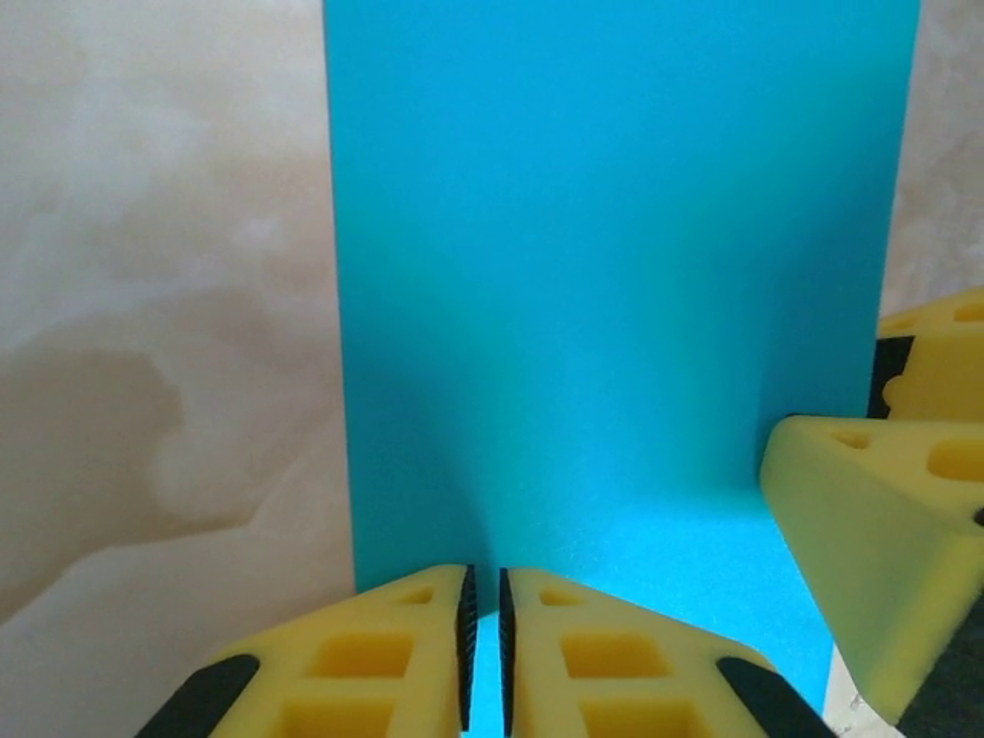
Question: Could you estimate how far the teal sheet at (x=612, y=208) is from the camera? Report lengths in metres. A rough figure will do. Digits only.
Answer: 0.09

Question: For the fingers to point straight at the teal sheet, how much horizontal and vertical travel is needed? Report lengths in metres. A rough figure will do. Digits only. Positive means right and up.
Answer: 0.02, 0.06

